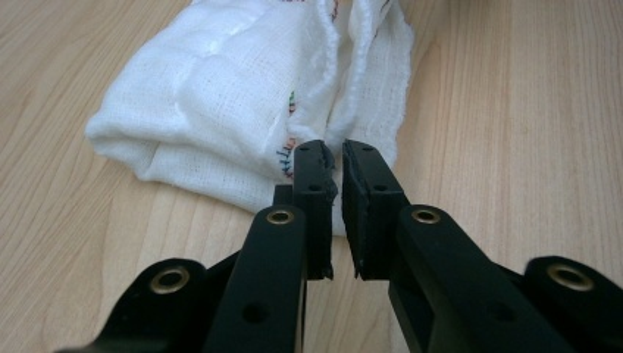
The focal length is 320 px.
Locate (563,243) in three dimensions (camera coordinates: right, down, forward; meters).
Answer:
(0.098, 0.026, 0.122)

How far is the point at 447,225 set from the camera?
0.239 feet

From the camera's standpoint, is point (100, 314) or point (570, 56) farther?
point (570, 56)

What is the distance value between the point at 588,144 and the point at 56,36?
0.322 m

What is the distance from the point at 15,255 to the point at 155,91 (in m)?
0.102

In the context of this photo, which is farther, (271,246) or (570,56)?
(570,56)

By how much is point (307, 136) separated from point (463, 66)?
0.106 m

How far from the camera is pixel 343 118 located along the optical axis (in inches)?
4.44

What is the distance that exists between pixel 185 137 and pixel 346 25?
7.9 cm

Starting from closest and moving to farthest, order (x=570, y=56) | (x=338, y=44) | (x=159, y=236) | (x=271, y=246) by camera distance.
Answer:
(x=271, y=246)
(x=338, y=44)
(x=159, y=236)
(x=570, y=56)

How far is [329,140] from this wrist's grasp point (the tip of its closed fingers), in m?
0.012

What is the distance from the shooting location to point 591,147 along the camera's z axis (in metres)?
0.139

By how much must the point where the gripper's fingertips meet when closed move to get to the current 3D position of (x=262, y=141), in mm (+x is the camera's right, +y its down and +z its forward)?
(-24, -9, 19)

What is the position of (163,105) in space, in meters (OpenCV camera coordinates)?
(-0.063, -0.030, 0.135)

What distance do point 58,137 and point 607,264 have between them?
0.869 feet

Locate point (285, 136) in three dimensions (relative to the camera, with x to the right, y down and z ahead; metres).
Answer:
(-0.010, -0.016, 0.125)

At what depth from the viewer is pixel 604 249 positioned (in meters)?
0.120

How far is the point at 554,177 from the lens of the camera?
0.135 meters

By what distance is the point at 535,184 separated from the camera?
0.441ft

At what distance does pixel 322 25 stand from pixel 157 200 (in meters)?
0.108

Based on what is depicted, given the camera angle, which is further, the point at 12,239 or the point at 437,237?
the point at 12,239

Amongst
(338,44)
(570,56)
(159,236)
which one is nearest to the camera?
(338,44)

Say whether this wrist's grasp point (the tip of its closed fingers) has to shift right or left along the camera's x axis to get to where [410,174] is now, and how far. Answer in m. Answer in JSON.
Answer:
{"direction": "right", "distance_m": 0.040}

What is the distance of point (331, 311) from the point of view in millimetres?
121

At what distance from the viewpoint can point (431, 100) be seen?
6.31 inches

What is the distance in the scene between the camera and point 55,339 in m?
0.128

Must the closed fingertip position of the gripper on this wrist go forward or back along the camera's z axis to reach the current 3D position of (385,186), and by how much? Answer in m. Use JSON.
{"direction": "back", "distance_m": 0.025}
